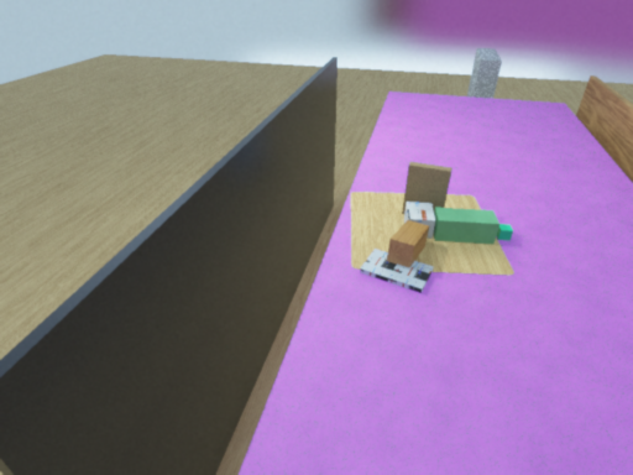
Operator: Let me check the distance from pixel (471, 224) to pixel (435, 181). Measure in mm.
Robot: about 122 mm
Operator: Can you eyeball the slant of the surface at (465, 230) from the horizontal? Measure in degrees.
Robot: about 90 degrees
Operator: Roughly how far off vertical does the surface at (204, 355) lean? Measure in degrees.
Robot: about 0 degrees
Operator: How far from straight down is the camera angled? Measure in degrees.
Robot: about 56 degrees
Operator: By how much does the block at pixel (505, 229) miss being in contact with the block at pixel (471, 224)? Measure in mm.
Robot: about 14 mm
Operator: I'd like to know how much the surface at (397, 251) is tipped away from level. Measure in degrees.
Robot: about 81 degrees
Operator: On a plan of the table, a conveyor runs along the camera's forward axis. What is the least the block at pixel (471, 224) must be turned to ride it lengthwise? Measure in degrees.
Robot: about 84 degrees
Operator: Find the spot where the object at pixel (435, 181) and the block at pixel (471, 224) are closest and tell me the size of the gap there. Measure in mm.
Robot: about 27 mm
